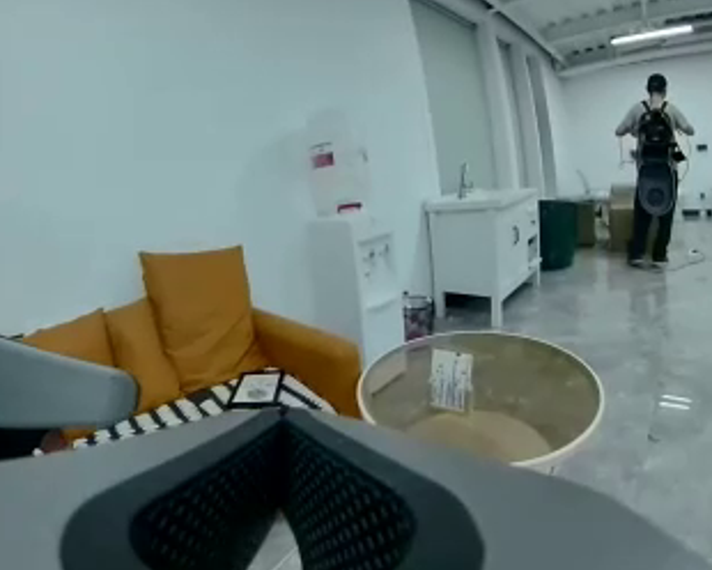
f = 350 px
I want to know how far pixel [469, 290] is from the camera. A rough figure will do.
Roughly 89in from the viewpoint.
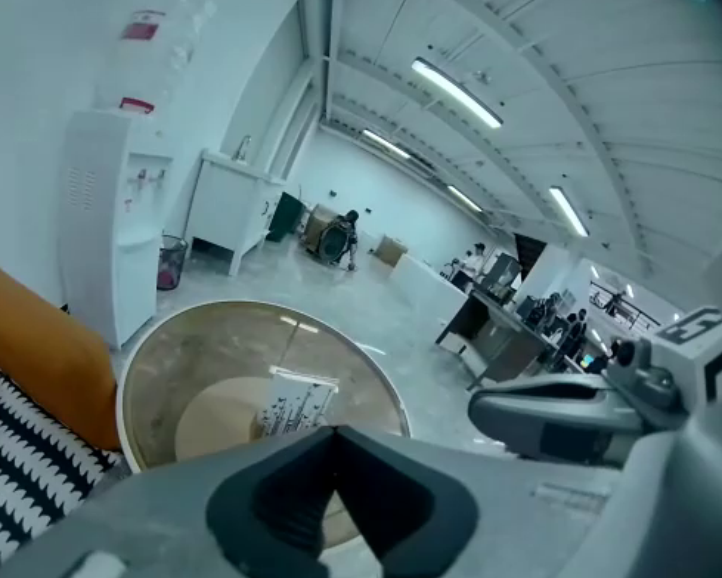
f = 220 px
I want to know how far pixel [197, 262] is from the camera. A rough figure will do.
Roughly 55in from the viewpoint.
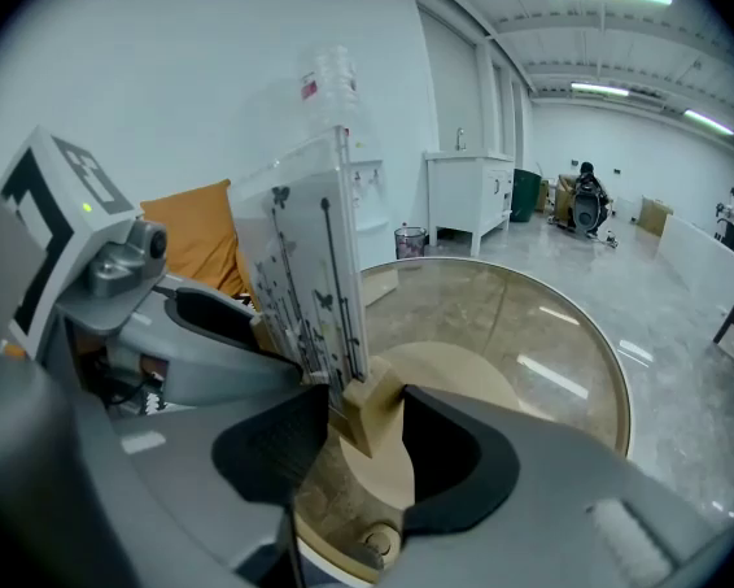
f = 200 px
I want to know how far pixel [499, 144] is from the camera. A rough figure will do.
Roughly 89in from the viewpoint.
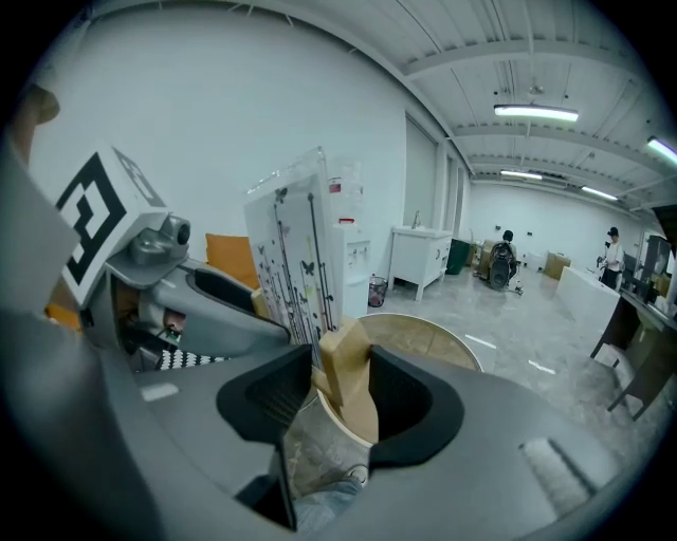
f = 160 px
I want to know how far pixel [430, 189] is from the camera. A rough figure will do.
Roughly 107in from the viewpoint.
